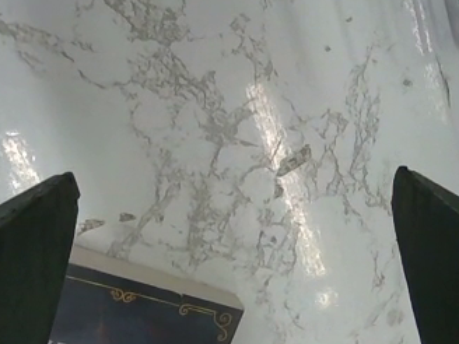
The dark book lies to the gripper's left.
The forward distance from the fingertips along the gripper's axis to the dark book is 0.02 m.
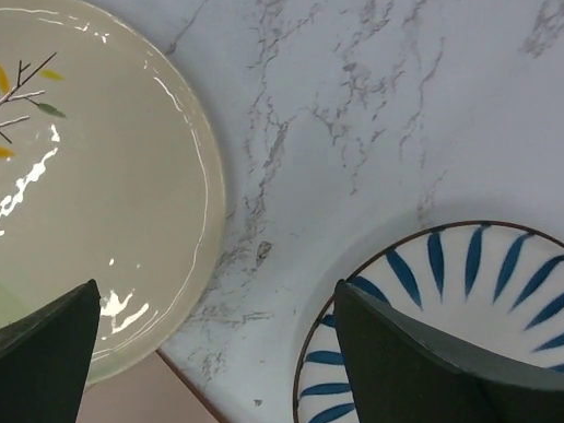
The cream plate at <46, 161> lies to the gripper's left.
The forward distance from the fingertips along the gripper's axis to the cream plate at <46, 161> is 0.10 m.
